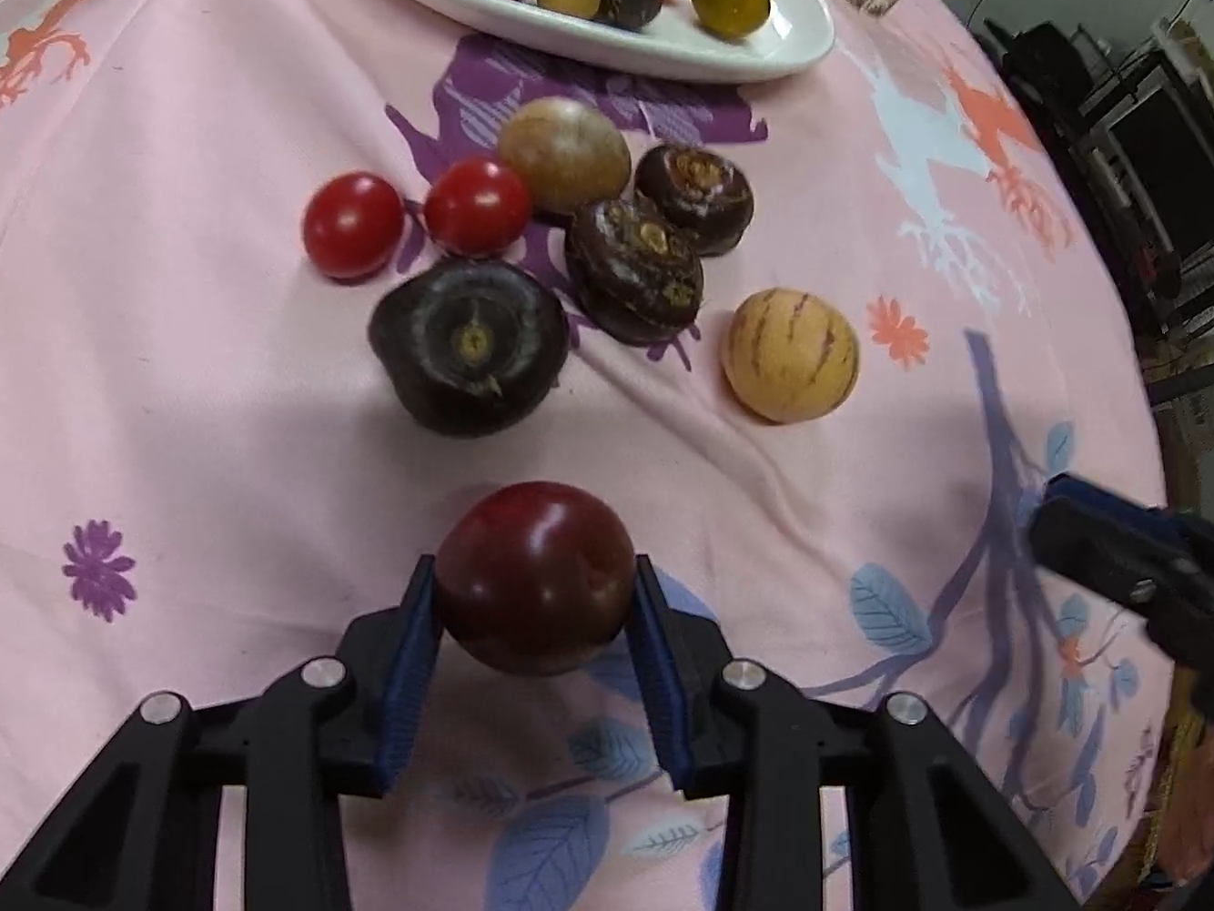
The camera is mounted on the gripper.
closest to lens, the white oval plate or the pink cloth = The pink cloth.
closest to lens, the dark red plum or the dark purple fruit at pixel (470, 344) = The dark red plum.
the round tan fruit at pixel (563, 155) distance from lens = 14.4 cm.
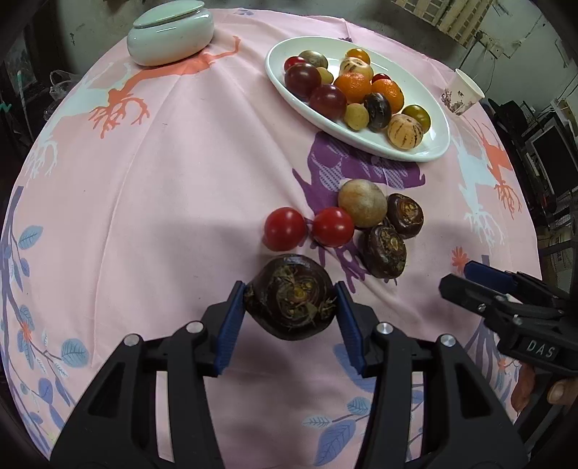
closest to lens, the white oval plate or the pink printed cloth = The pink printed cloth.
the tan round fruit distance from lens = 15.7 cm.
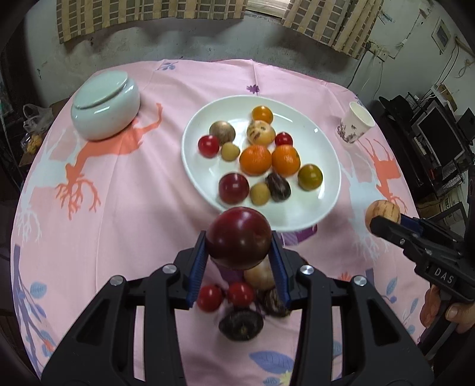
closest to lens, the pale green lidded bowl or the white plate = The pale green lidded bowl.
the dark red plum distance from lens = 9.5 cm.
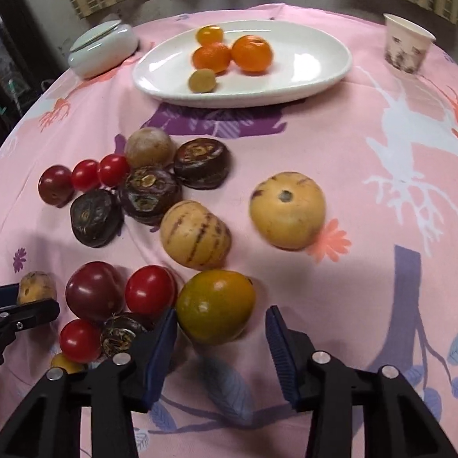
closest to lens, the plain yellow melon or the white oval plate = The plain yellow melon.
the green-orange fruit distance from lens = 11.0 cm.
